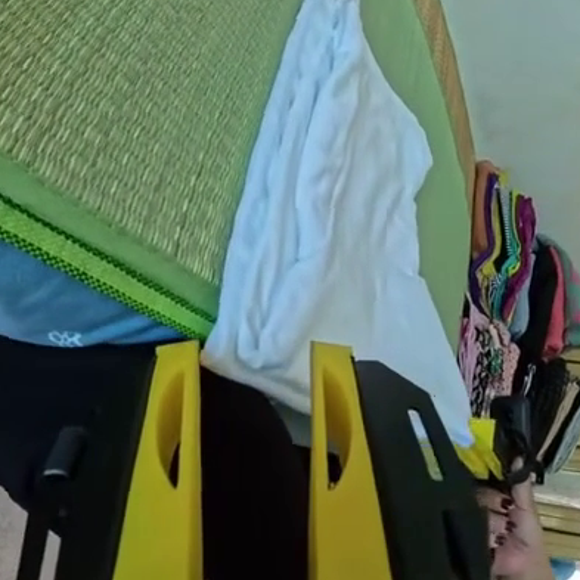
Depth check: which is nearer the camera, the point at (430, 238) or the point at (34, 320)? the point at (34, 320)
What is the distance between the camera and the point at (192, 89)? about 250 mm
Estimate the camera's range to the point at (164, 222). about 227 mm
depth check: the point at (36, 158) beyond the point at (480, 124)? no
